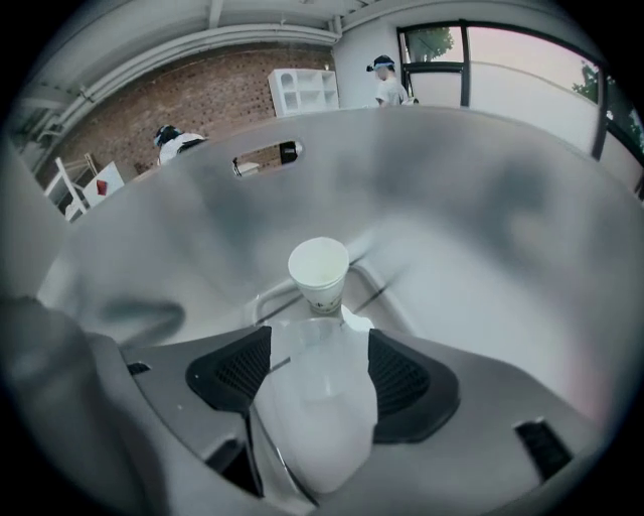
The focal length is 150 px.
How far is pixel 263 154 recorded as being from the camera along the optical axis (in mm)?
1982
